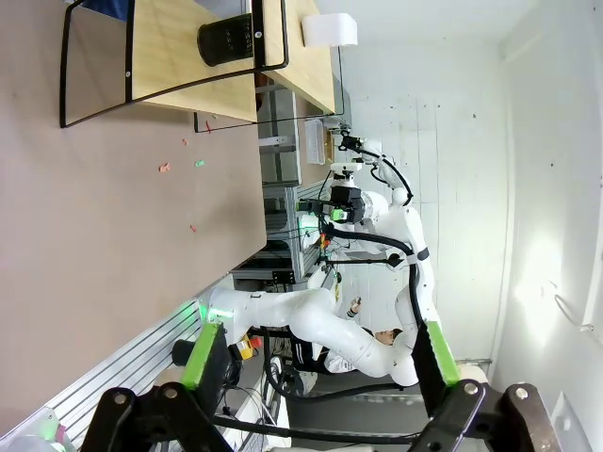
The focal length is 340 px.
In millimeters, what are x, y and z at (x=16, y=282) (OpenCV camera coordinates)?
(-395, 55, 337)

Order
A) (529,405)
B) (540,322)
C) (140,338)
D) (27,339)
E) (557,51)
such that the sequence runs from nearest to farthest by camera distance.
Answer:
(529,405) < (27,339) < (140,338) < (557,51) < (540,322)

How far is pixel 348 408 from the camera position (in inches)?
136.16

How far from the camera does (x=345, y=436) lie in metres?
0.654

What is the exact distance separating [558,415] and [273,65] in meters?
2.833

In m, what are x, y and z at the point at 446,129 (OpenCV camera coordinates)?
(1.436, -1.171, 3.228)

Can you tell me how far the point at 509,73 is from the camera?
2.757 metres

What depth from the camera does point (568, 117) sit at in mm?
1829

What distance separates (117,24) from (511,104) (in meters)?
3.587

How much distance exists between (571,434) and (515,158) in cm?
261.1

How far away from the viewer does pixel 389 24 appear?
284.2 centimetres

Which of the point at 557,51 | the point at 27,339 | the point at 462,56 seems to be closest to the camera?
the point at 27,339

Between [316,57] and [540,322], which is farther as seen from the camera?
[540,322]

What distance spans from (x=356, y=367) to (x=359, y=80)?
3191 millimetres

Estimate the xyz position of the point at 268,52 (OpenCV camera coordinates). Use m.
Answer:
(-0.041, -0.193, 0.309)

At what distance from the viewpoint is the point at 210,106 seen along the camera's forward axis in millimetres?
548

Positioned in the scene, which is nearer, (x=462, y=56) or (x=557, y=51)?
(x=557, y=51)

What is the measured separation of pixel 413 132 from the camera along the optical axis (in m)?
3.331

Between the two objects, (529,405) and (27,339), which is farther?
(27,339)

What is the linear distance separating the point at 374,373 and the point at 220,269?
545 millimetres

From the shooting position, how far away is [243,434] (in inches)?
41.75

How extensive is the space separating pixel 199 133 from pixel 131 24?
0.478 meters

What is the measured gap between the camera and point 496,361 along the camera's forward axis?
135.80 inches
